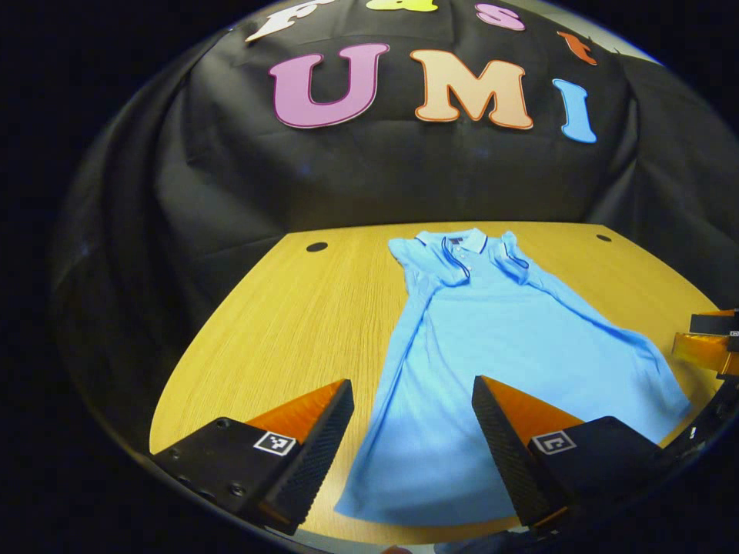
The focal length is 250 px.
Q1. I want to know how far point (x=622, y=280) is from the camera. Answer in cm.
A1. About 29.6 cm

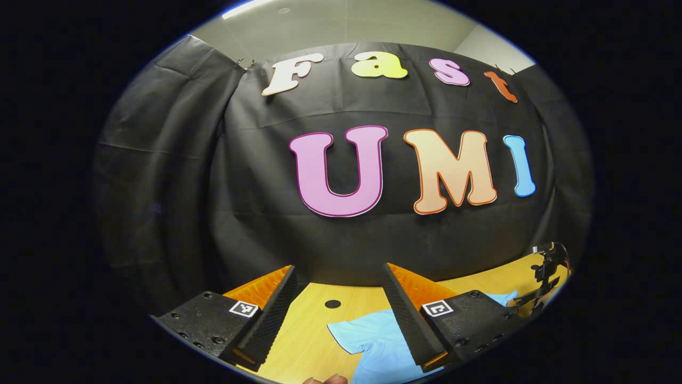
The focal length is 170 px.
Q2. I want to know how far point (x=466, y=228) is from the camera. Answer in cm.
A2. About 44.0 cm

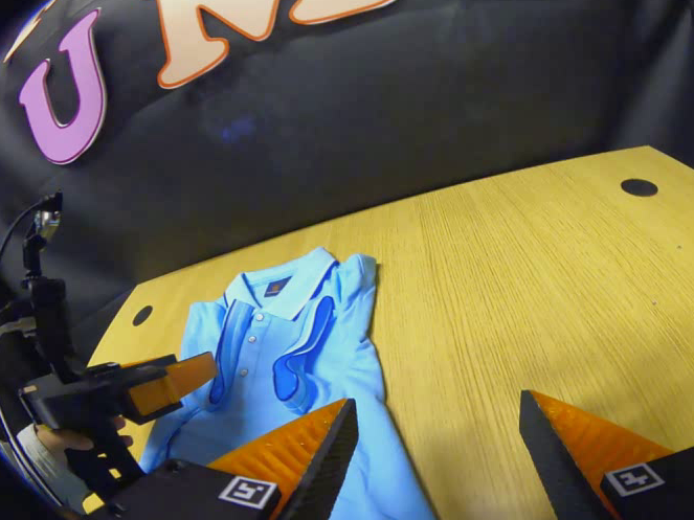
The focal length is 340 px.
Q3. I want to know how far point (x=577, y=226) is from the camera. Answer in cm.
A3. About 30.3 cm

